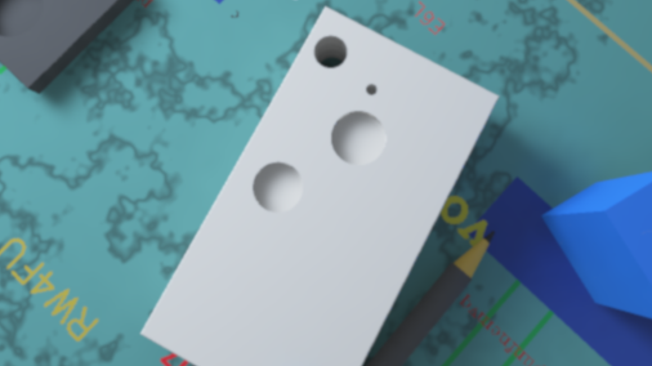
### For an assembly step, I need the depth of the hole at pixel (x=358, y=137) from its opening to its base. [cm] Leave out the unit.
0.6

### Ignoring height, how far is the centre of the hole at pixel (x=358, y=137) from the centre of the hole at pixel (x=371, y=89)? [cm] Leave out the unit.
2.7

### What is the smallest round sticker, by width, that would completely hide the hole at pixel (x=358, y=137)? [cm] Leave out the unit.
2.9

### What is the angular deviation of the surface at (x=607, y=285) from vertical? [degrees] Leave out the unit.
0

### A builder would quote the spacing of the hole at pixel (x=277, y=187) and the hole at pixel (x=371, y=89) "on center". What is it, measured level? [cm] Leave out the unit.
7.2

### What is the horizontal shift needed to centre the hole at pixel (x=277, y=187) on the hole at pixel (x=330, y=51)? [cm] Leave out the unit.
7.8

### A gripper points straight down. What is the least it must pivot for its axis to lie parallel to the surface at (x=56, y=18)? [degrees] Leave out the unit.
90

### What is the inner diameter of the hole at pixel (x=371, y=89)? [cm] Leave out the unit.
0.6

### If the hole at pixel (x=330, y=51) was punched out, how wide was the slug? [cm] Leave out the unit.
1.8

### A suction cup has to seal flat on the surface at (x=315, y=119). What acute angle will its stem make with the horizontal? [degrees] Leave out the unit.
90

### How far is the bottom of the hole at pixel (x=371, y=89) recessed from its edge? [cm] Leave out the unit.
0.8

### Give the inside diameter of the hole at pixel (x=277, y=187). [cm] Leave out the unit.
2.6

